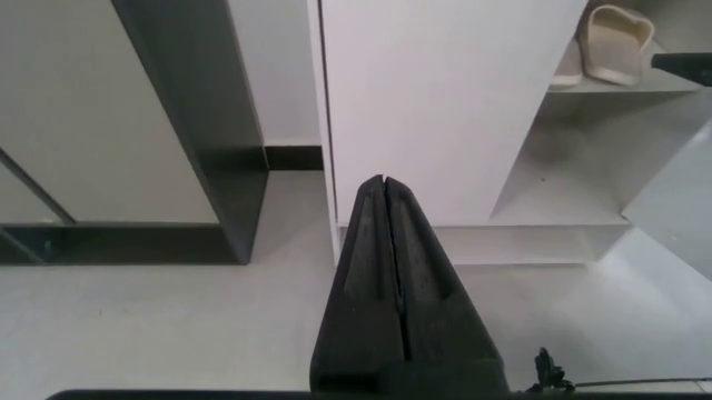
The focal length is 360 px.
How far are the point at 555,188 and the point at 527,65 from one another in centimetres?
25.7

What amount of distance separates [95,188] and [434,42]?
40.9cm

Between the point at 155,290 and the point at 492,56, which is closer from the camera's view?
the point at 492,56

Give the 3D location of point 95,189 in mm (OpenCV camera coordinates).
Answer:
(-307, -19, 428)

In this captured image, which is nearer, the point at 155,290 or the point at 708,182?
the point at 708,182

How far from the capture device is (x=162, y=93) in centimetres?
33.3

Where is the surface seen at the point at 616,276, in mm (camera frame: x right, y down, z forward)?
(403, 109, 555)

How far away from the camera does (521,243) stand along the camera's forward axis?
0.56 m

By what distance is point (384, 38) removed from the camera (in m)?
0.29

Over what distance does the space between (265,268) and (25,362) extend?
331mm

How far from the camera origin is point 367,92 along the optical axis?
33.1 centimetres

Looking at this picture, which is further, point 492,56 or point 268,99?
point 268,99

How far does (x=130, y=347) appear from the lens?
19.43 inches

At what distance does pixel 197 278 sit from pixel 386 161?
356 mm

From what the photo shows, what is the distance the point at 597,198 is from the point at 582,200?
22 mm

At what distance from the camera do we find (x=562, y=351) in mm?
492

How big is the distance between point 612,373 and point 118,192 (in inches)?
26.31

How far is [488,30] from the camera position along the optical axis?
0.29 m

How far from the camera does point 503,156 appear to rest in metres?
0.39

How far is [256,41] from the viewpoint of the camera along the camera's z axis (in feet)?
1.70

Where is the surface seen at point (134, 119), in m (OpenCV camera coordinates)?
(-0.214, -0.083, 0.351)
